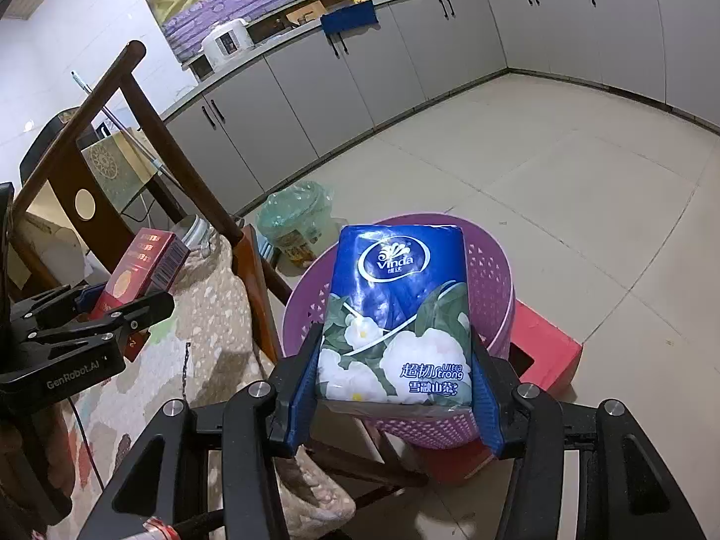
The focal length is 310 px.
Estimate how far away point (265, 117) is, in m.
1.37
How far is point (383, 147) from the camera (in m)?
1.52
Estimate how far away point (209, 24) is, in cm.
128.8
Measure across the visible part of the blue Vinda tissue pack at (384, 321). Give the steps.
True size ≈ 5.0 cm
Edge pixels: (325, 321), (468, 321)
Size in the image = 468 - 325 = 143 px
